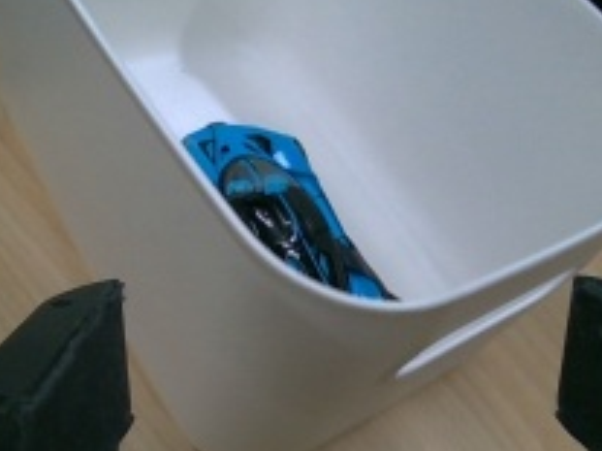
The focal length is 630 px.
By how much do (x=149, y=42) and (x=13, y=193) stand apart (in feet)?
0.415

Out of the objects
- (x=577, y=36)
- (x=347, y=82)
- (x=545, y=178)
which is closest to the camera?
(x=577, y=36)

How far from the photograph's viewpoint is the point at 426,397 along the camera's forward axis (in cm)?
29.5

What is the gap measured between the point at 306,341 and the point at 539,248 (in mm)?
176

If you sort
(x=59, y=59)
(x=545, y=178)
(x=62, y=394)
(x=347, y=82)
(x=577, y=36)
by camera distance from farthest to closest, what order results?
1. (x=347, y=82)
2. (x=545, y=178)
3. (x=577, y=36)
4. (x=59, y=59)
5. (x=62, y=394)

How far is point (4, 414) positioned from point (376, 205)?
30.3cm

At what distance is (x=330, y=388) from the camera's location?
0.593 feet

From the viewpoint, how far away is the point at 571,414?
9.6 centimetres

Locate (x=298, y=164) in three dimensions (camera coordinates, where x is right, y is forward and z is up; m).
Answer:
(-0.002, 0.326, 0.031)

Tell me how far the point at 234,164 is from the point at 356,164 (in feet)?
0.283

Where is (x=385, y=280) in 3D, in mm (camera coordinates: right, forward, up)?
(43, 326, -29)

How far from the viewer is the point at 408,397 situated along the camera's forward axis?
29.2 cm

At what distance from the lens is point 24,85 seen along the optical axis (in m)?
0.264

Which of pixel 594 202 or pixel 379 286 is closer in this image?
pixel 594 202

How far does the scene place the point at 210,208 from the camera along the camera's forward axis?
0.154m

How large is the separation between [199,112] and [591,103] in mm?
206

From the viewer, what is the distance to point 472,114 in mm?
310

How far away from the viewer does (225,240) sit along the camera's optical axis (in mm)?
154

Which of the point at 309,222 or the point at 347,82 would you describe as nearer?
the point at 309,222

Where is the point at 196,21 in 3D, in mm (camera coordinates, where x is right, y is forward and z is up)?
(-61, 377, 118)

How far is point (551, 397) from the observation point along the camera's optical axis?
314 mm

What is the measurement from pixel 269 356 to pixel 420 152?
0.658ft

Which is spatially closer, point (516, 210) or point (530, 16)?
point (530, 16)
